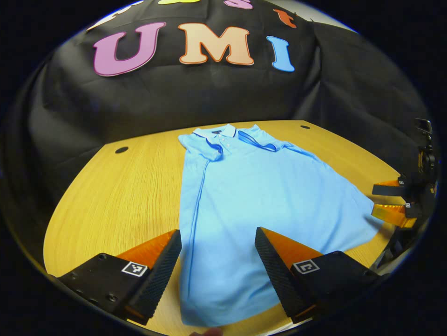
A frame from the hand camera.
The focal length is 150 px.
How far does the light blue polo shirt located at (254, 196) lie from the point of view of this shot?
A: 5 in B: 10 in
B

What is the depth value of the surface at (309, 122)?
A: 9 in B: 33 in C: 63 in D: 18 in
B

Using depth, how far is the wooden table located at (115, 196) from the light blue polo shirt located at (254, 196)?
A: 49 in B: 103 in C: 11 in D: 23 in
C

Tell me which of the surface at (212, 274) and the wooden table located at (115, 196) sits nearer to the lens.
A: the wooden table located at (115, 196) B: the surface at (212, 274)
B

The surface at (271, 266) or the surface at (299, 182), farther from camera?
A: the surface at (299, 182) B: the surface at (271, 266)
A

